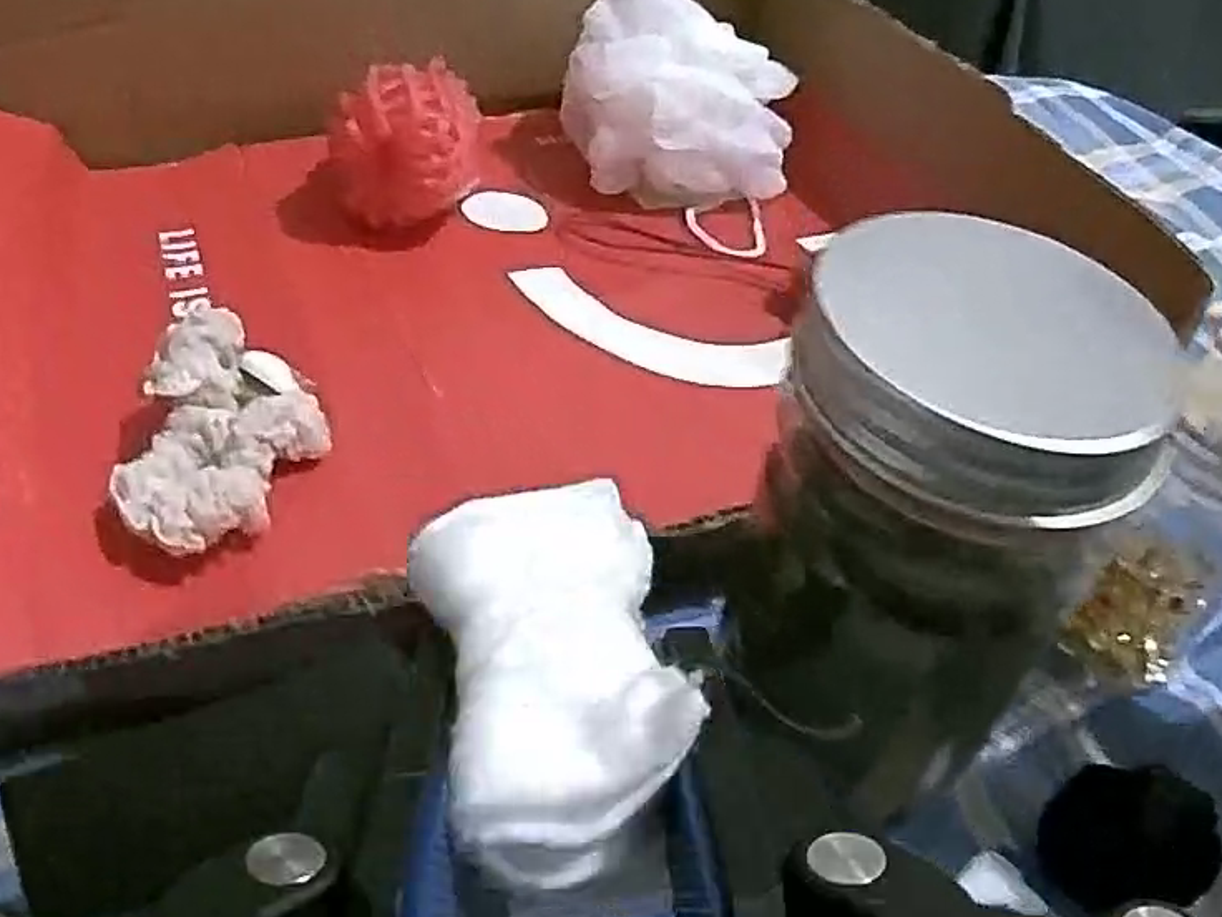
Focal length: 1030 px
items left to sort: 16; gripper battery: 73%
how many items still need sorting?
16 items
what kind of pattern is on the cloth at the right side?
a blue and white check
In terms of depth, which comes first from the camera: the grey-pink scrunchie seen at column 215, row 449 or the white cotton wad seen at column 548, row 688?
the white cotton wad
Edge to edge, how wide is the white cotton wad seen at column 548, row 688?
23 mm
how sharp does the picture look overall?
a bit soft and grainy
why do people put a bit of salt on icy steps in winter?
salt lowers the freezing point of water, so it helps the ice melt.
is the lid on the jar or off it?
the lid is on the jar.
